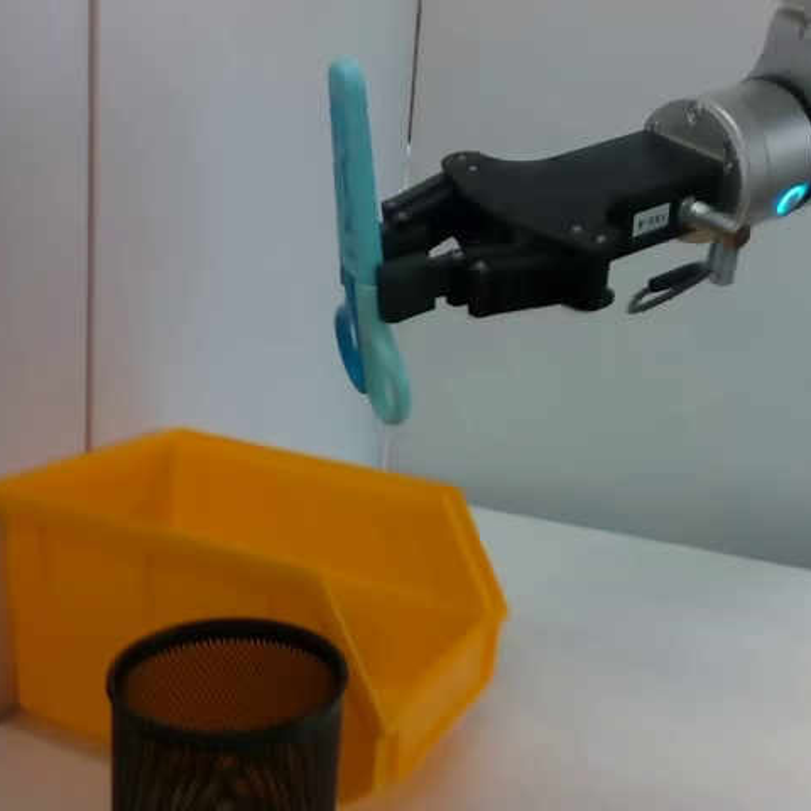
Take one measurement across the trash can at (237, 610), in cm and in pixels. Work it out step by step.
Real size ~ 24.0 cm
Edge pixels: (3, 558), (493, 667)
Size in pixels = sqrt((493 - 3)**2 + (667 - 558)**2) = 502 px
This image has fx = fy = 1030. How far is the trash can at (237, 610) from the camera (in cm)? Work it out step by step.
Distance from the camera = focal length * real size / size in pixels = 1030 * 24.0 / 502 = 49.2 cm
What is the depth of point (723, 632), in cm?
67.7
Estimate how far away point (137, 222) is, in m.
0.545
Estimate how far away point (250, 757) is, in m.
0.329
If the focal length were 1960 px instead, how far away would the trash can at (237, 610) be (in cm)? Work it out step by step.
Distance from the camera = focal length * real size / size in pixels = 1960 * 24.0 / 502 = 93.7 cm
